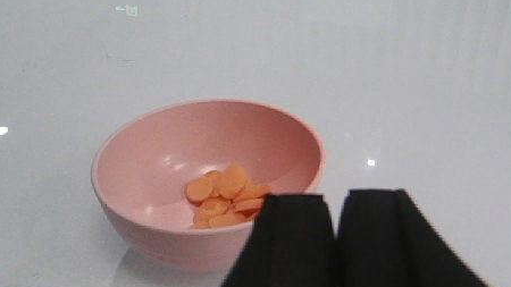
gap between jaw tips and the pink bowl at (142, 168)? 27.4 cm
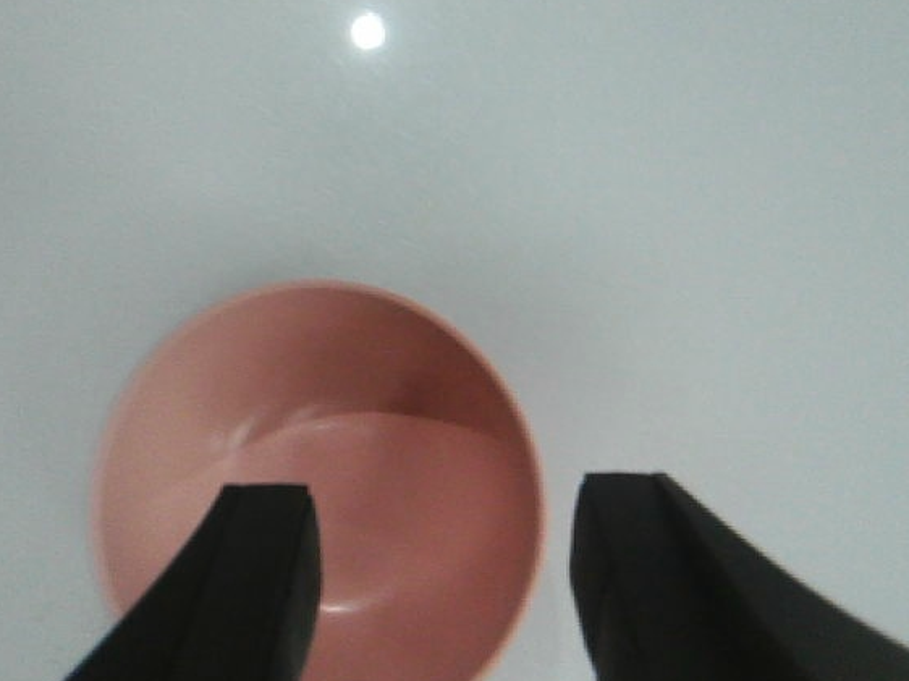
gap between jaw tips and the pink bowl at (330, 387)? 14.7 cm
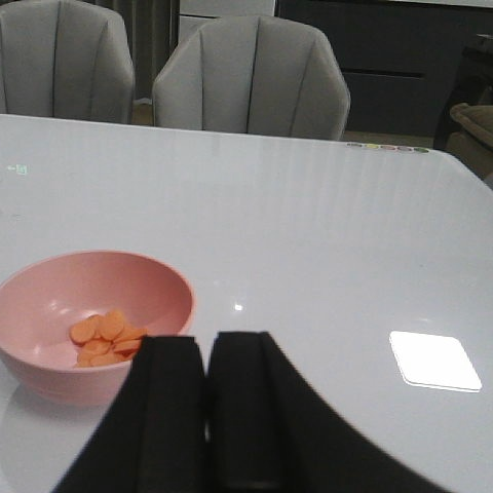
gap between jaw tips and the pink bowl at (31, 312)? 27.4 cm
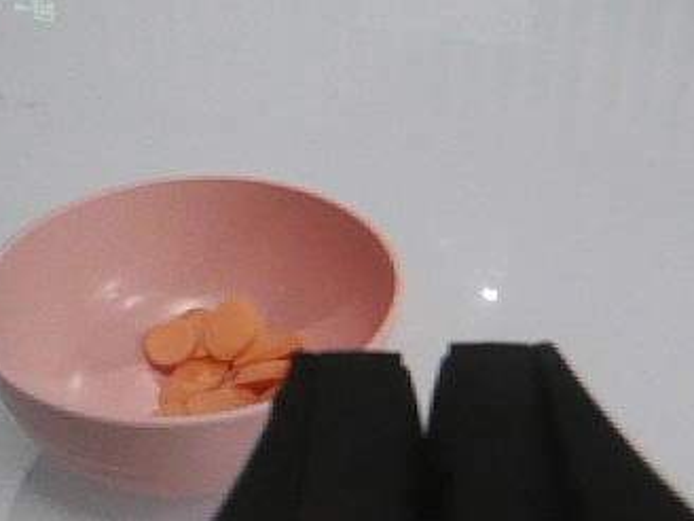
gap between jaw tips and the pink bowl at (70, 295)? 27.7 cm
